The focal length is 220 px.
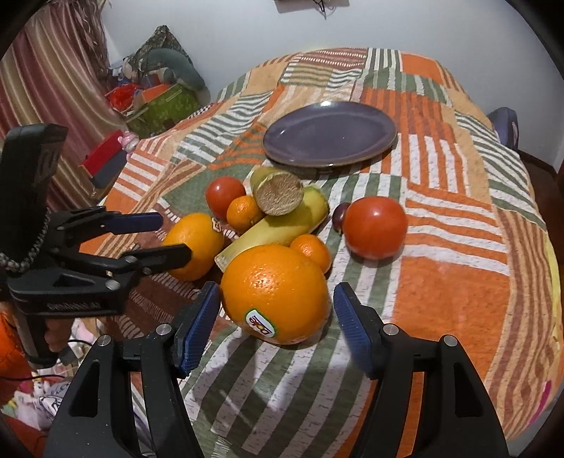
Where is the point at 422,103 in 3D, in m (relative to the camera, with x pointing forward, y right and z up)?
(0.293, 0.282, 0.251)

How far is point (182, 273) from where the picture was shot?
0.538 feet

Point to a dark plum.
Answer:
(340, 215)

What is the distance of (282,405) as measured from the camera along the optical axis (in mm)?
96

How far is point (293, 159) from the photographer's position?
0.253 m

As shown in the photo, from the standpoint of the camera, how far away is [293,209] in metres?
0.175

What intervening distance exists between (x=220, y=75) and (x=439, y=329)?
1.745m

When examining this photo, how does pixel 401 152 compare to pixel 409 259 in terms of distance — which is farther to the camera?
pixel 401 152

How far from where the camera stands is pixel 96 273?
0.318 ft

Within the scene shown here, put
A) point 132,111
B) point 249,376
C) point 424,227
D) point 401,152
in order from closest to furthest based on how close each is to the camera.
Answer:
point 249,376, point 424,227, point 401,152, point 132,111

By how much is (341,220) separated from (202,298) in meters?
0.129

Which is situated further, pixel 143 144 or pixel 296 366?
pixel 143 144

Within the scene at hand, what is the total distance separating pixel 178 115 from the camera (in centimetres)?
130.0

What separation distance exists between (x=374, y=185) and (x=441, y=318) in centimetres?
14.1

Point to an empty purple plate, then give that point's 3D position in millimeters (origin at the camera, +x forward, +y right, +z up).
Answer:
(330, 136), at (285, 78, 141)

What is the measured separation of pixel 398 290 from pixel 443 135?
0.845ft

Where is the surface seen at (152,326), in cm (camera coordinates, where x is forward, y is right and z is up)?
(15.6, -10.7, -8.1)

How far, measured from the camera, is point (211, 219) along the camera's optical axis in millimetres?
183

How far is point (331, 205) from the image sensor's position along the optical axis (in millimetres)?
205
